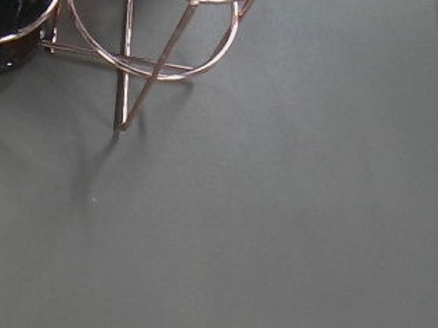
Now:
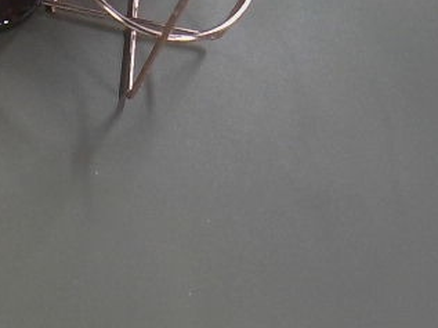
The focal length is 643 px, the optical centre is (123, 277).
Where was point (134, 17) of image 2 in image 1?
[127, 55]
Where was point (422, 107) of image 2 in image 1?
[397, 130]
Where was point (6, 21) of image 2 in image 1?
[9, 63]
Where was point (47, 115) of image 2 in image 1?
[48, 147]
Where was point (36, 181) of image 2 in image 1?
[39, 209]
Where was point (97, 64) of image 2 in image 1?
[93, 99]
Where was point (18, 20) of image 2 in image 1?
[20, 61]
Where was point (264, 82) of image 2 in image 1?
[248, 111]
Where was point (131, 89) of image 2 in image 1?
[125, 122]
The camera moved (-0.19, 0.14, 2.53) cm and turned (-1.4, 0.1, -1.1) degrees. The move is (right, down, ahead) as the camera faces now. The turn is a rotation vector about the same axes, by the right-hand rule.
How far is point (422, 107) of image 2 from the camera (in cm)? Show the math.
Match in image 1: (397, 130)
Lens distortion: small
With the camera's turn undone = (397, 130) rotated by (1.4, -0.1, 1.1) degrees = (400, 119)
Parallax in x = 400 - 422 = -22 px
Pixels from centre = 400 - 123 = 277 px
Depth = (focal length * move right - pixels from centre * move ahead) / parallax = (643 * (-0.19) - 277 * 2.53) / (-22) = (-122.17 - 700.81) / (-22) = -822.98 / (-22) = 37.4 cm
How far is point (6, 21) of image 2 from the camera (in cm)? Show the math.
Match in image 1: (9, 63)
Lens distortion: small
With the camera's turn undone = (9, 63) rotated by (1.4, -0.1, 1.1) degrees = (11, 43)
Parallax in y = 43 - 21 = 22 px
Pixels from centre = 43 - 277 = -234 px
Depth = (focal length * move down - pixels from centre * move ahead) / parallax = (643 * 0.14 - (-234) * 2.53) / 22 = (90.02 - (-592.02)) / 22 = 682.04 / 22 = 31.0 cm
